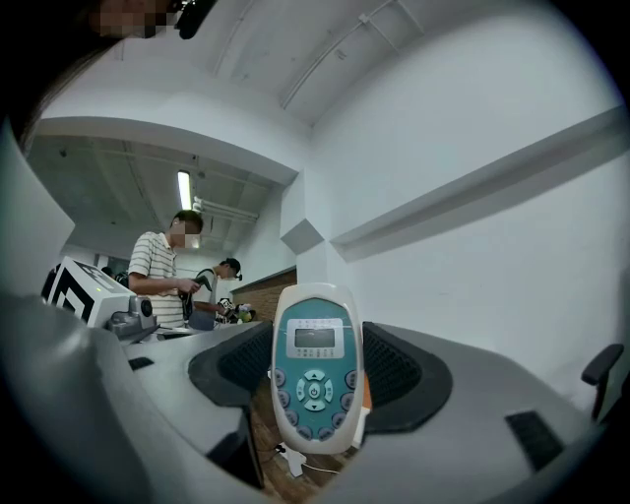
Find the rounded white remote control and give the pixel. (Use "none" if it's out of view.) (316,368)
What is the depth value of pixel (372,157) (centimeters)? The depth is 82.8 centimeters.
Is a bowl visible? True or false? False.
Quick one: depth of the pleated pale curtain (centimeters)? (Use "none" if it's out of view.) none
